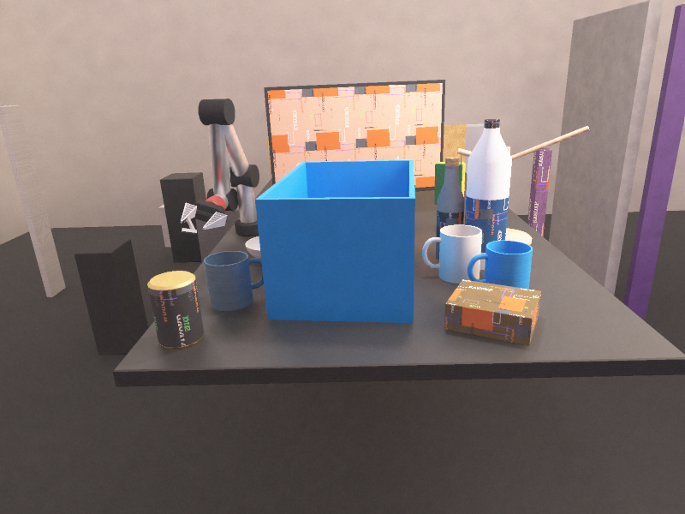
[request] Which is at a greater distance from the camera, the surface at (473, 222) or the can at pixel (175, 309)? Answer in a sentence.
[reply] The surface at (473, 222) is the farther one.
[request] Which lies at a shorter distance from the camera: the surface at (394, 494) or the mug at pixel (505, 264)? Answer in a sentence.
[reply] The mug at pixel (505, 264) is closer to the camera.
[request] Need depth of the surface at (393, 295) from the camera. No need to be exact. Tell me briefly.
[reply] 0.83 m from the camera.
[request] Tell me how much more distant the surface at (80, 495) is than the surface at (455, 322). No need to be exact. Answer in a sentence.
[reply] The surface at (80, 495) sits 0.76 m further back.
